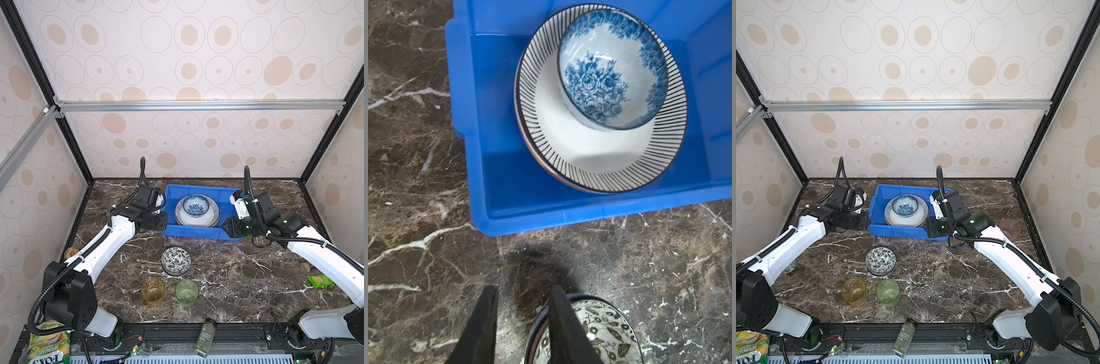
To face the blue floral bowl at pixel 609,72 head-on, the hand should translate 106 mm right and 88 mm up.
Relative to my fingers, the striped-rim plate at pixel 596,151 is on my right.
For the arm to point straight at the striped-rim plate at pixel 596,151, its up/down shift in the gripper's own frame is 8 mm up.
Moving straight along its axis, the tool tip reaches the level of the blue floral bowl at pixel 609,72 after 208 mm.
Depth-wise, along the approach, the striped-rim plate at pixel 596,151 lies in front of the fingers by 173 mm.
